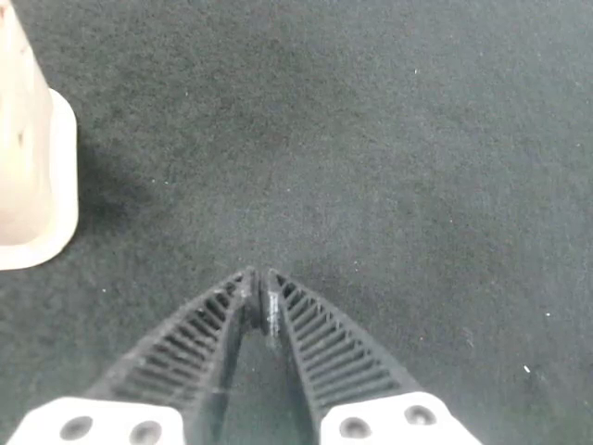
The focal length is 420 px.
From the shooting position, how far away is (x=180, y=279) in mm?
169

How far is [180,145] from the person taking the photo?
187 mm

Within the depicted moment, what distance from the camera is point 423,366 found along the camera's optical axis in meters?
0.189

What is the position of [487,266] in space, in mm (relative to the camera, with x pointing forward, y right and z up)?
(216, 93, -22)

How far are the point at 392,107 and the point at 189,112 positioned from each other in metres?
0.108

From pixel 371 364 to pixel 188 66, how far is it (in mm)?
168

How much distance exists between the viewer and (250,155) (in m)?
0.196

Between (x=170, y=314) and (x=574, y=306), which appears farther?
(x=574, y=306)

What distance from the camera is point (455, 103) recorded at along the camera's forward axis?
9.59 inches

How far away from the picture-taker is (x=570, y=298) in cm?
22.5

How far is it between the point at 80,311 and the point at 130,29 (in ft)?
0.432

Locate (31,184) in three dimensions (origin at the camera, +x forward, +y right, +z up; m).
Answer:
(0.128, -0.084, 0.012)

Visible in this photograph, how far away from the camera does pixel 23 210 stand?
0.133 meters

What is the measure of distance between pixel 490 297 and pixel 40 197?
20.0 centimetres

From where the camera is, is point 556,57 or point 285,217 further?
point 556,57

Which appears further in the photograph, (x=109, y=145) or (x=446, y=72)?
(x=446, y=72)

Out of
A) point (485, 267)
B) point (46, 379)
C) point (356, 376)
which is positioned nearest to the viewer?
point (356, 376)

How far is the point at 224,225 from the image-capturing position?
0.594ft

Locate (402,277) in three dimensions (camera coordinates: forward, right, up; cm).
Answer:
(19.9, 4.6, -2.6)

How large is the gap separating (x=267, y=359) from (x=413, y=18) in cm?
21.6

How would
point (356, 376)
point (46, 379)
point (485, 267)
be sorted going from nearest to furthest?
point (356, 376)
point (46, 379)
point (485, 267)

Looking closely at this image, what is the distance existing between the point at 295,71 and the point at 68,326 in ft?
0.512

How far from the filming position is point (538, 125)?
0.258 meters
